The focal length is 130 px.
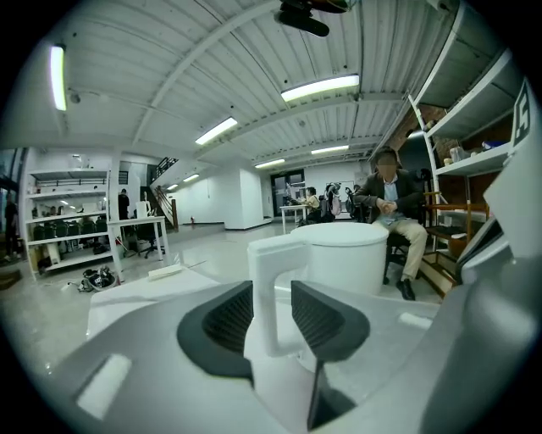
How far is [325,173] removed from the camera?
484.9 centimetres

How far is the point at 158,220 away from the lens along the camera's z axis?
146.6 centimetres

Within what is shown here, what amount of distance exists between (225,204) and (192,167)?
7.129ft

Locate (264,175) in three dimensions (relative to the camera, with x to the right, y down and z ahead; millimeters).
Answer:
(-368, -1939, 5513)

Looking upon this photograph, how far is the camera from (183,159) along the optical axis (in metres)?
3.41

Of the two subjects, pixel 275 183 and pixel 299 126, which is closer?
pixel 299 126

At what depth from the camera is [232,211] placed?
4851mm

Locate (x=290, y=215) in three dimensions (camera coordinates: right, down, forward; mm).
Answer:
(864, -146, 6419)

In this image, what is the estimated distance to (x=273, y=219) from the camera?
19.953ft

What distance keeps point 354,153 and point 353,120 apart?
1826mm

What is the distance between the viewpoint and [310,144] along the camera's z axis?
400.6 cm

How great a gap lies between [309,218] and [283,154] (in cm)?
289.0

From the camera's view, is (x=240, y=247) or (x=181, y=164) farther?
(x=181, y=164)

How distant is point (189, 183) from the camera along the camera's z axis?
5454 millimetres

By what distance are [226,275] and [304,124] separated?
146.03 inches

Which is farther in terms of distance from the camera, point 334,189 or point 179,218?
point 179,218

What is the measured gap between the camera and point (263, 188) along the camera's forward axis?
18.426 ft

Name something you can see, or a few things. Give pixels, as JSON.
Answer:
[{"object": "handle", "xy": [273, 280]}]
